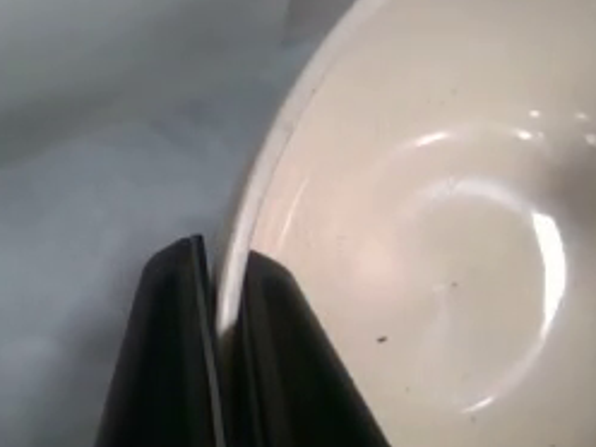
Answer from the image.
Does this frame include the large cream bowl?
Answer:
yes
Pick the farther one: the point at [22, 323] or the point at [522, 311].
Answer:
That would be the point at [22, 323].
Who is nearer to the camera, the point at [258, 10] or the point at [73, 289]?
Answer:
The point at [258, 10] sits closer.
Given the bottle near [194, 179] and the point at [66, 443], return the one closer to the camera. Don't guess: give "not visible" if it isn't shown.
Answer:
not visible
